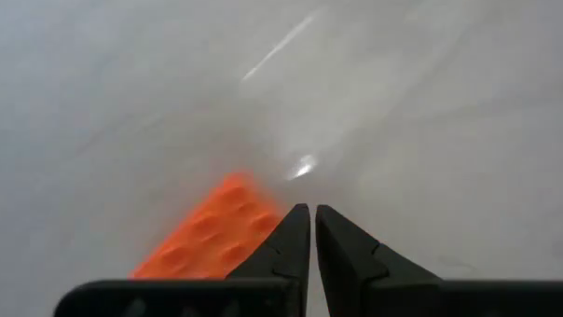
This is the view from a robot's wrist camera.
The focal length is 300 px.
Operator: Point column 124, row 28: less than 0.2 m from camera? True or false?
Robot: true
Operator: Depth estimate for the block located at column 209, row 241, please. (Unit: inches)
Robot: Around 4.7 in.
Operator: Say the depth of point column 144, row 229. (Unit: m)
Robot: Approximately 0.127 m.
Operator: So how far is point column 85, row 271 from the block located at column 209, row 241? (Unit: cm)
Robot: Looks like 5.6 cm.
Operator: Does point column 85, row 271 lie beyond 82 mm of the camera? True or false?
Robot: true
